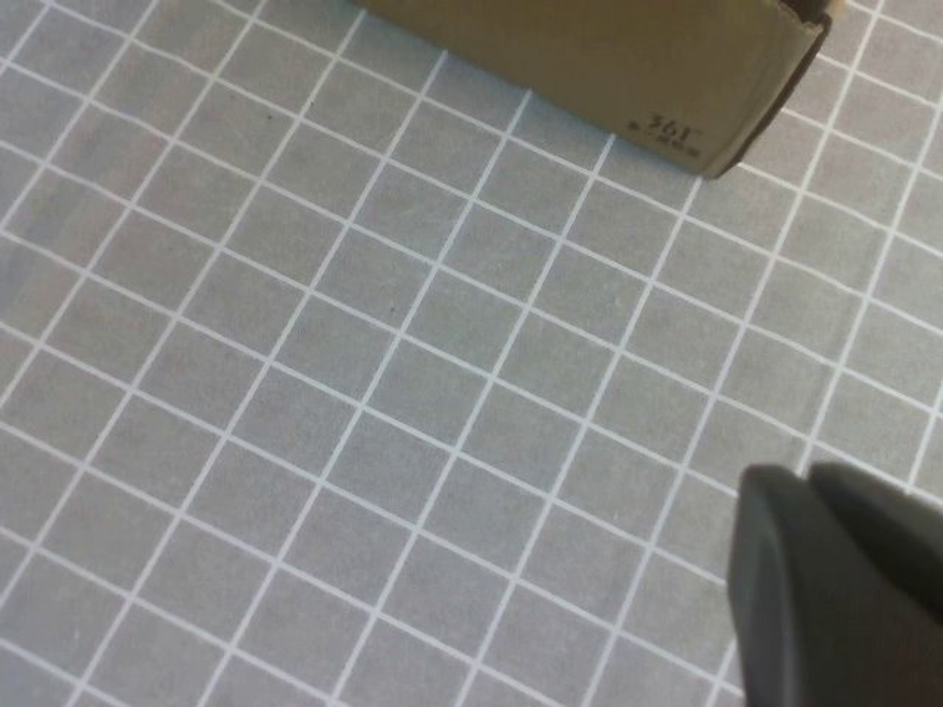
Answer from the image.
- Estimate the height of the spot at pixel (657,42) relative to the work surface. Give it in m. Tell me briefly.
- Its height is 0.077 m.
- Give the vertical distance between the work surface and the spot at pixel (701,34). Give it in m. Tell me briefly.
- Its height is 0.092 m.
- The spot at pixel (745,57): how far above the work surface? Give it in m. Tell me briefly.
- Its height is 0.091 m.
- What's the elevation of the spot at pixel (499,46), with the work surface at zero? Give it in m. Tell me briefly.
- Its height is 0.025 m.
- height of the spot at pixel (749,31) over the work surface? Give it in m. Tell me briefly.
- It's 0.105 m up.
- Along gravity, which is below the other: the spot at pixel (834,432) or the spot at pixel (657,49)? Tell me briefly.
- It's the spot at pixel (834,432).
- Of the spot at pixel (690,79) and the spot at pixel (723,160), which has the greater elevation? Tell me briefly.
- It's the spot at pixel (690,79).
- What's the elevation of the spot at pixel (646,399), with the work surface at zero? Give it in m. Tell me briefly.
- Its height is 0.000 m.
